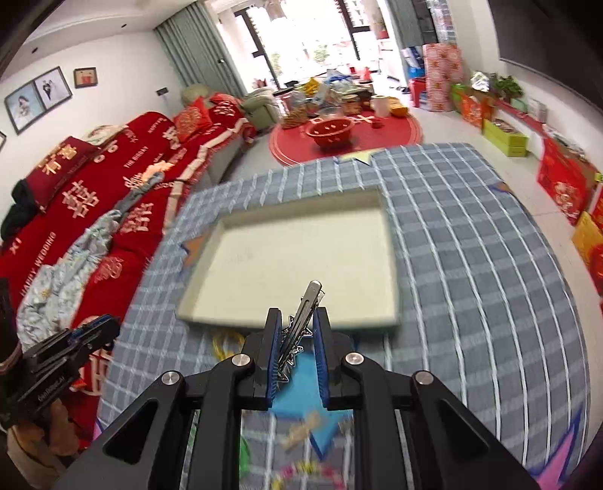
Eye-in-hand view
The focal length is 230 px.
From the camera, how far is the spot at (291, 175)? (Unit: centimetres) 49 cm.
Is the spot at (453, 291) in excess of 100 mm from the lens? yes
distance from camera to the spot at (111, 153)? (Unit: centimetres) About 123 cm from the camera.
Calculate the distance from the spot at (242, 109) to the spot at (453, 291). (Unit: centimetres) 252 cm
